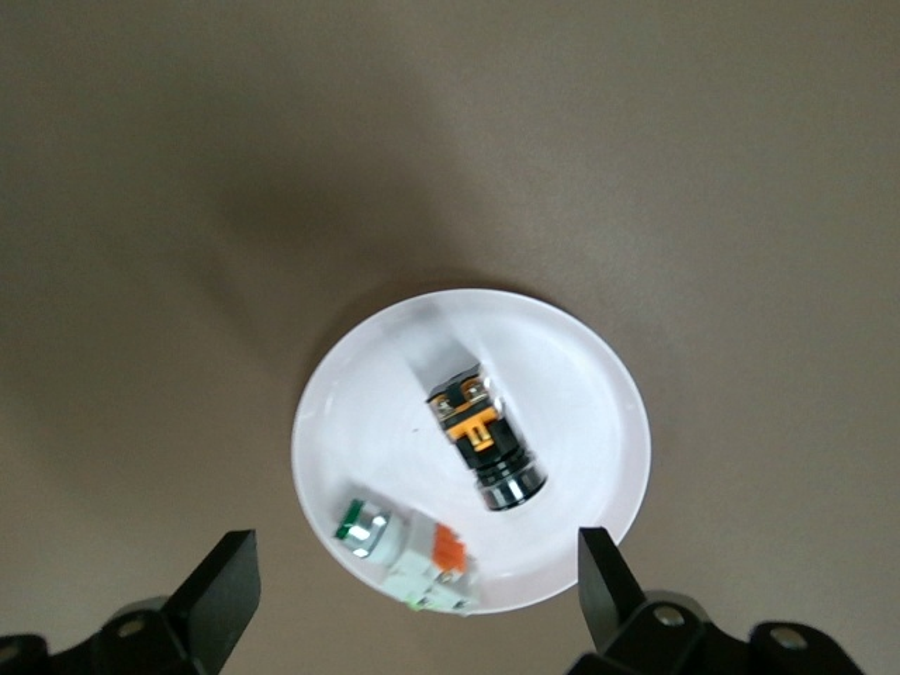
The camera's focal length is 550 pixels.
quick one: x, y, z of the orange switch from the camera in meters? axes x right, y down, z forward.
(0.015, 0.046, 0.257)
